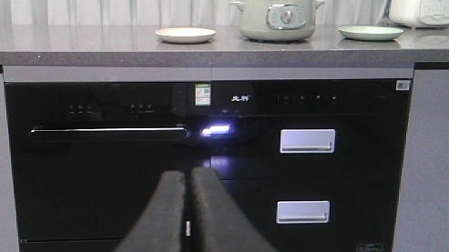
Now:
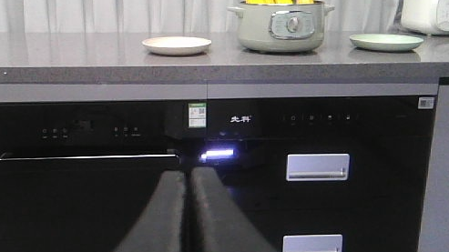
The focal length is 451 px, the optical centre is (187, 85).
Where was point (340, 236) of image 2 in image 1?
[327, 203]
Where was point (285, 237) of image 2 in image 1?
[279, 203]
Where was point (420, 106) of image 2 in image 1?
[397, 88]
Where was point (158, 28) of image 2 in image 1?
[168, 21]
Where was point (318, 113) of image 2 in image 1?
[308, 93]
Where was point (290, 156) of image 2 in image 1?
[283, 131]
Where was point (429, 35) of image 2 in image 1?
[413, 27]
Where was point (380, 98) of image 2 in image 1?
[362, 81]
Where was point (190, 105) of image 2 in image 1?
[197, 86]
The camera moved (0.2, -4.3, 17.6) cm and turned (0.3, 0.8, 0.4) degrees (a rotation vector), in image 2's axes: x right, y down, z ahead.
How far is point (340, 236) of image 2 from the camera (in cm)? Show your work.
In image 1: (327, 203)
Lens distortion: small
Without the rotation = (327, 203) rotated by (-0.3, -0.8, -0.4) degrees = (321, 204)
Parallax in y = 204 − 236 = -32 px
Pixels from centre = 204 − 85 = 119 px
Depth = (focal length × move down − pixels from centre × move ahead) ÷ parallax = (451 × (-4.3) − 119 × 17.6) ÷ (-32) = (-1939.3 − 2094.4) ÷ (-32) = -4033.7 ÷ (-32) = 126.1 cm
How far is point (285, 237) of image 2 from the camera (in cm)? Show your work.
In image 1: (279, 203)
Lens distortion: small
Without the rotation = (279, 203) rotated by (-0.3, -0.8, -0.4) degrees = (273, 205)
Parallax in y = 205 − 237 = -32 px
Pixels from centre = 205 − 85 = 120 px
Depth = (focal length × move down − pixels from centre × move ahead) ÷ parallax = (451 × (-4.3) − 120 × 17.6) ÷ (-32) = (-1939.3 − 2112) ÷ (-32) = -4051.3 ÷ (-32) = 126.6 cm
